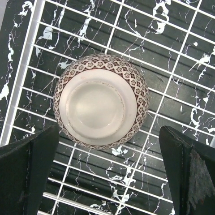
the point at (x=73, y=166) z distance from camera: 28 centimeters.
Euclidean the point at (x=33, y=63)–the point at (x=100, y=98): 15 centimeters.
lens-to-point at (x=79, y=150) distance: 28 centimeters.
Euclidean the point at (x=35, y=17)–the point at (x=79, y=150): 20 centimeters.
the point at (x=94, y=45) to the point at (x=42, y=140) dist: 18 centimeters.
the point at (x=33, y=63) distance from lens: 26 centimeters.
larger camera distance the point at (x=42, y=140) or the point at (x=94, y=45): The point at (x=94, y=45).
